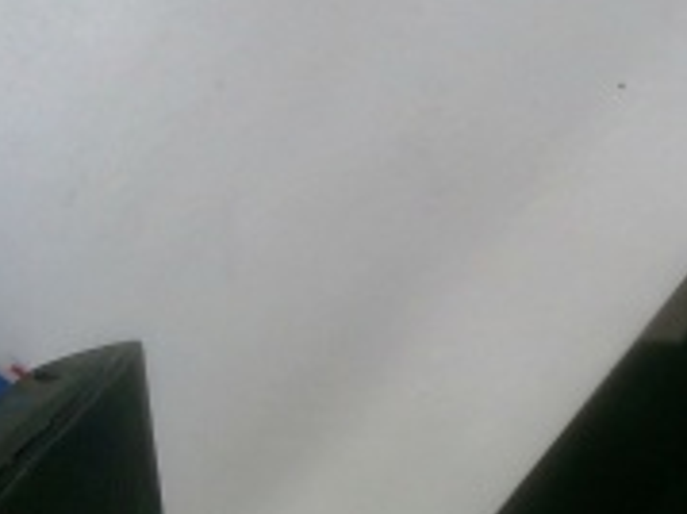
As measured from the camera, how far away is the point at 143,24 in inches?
10.51

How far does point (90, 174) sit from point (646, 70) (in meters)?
0.175

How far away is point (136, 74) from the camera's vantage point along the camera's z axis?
0.878 feet

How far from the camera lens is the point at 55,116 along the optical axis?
0.885ft

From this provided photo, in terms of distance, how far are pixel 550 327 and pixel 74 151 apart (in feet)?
0.518

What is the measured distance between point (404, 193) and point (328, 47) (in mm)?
50

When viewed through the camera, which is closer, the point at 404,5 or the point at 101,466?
the point at 101,466

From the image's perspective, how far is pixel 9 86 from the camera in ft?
0.887

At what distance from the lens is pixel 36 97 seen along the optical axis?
27.0 centimetres

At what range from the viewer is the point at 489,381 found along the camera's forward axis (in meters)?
0.261

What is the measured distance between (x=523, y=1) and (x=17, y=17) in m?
0.154

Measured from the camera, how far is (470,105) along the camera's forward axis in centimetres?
26.0

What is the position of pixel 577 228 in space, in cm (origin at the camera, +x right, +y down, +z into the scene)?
(7.4, -0.9, 25.8)

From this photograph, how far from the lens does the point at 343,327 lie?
0.264m

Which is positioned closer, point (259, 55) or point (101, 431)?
point (101, 431)

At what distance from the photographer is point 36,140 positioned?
270 millimetres

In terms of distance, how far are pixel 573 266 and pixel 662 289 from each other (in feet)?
0.097

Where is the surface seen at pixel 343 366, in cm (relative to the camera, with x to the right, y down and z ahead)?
(0.1, 3.5, 26.5)

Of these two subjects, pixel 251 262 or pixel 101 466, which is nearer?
pixel 101 466

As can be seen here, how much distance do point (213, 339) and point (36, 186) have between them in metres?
0.072

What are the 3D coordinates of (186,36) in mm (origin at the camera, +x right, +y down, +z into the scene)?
(-47, -67, 266)
